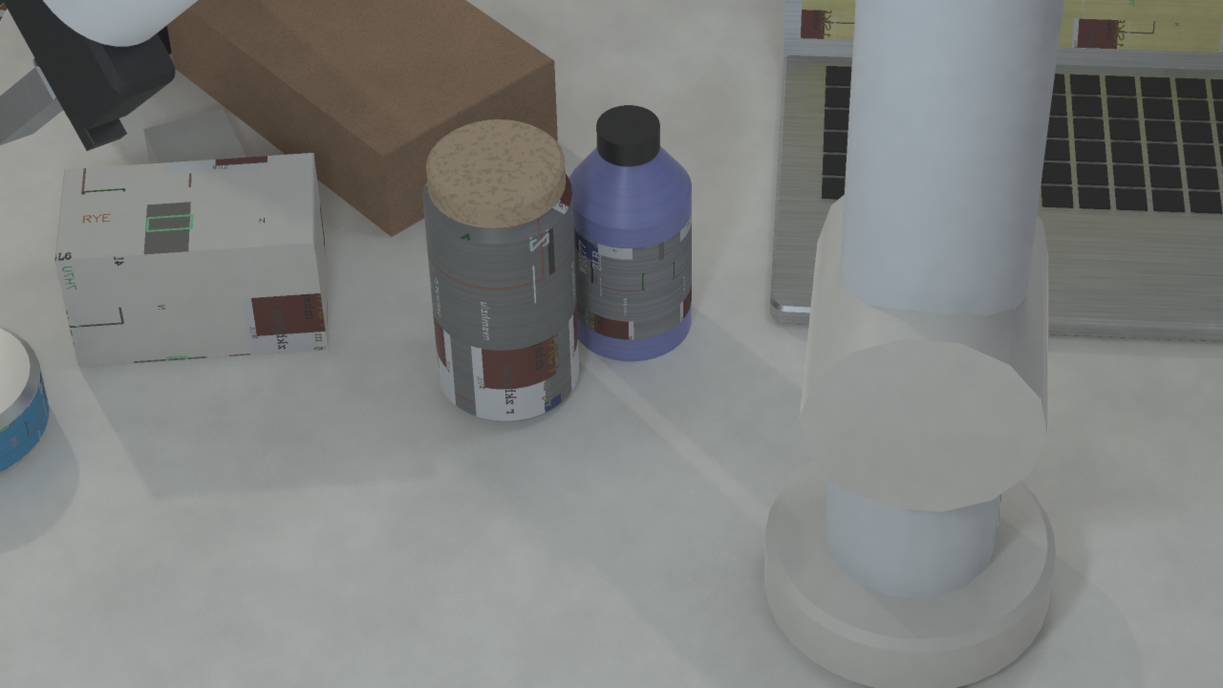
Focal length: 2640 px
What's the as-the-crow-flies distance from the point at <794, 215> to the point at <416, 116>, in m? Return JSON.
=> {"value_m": 0.20}
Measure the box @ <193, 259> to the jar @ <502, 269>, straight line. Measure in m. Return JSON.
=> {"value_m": 0.16}
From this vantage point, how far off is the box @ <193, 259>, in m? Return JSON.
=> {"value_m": 1.27}
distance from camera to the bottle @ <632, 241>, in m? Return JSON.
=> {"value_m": 1.25}
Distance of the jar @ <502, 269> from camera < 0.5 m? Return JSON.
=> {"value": false}
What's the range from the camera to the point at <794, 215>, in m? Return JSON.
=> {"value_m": 1.37}
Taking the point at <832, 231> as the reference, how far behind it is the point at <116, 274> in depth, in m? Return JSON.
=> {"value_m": 0.17}
